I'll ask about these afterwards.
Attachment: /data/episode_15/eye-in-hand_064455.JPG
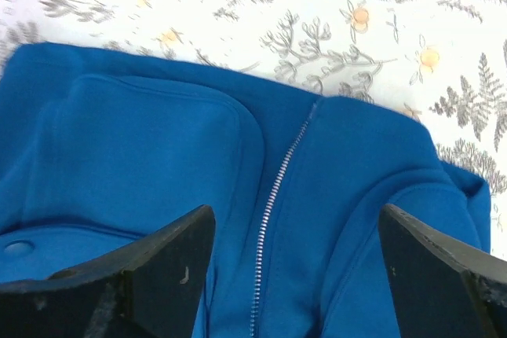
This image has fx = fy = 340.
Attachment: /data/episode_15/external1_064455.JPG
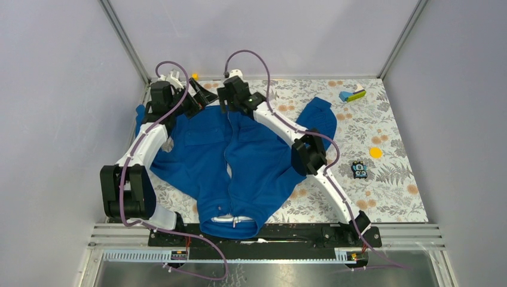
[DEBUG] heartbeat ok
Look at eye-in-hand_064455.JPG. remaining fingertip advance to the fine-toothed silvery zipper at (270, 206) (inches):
1.7
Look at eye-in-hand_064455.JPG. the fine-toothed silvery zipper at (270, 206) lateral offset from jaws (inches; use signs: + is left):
0.7
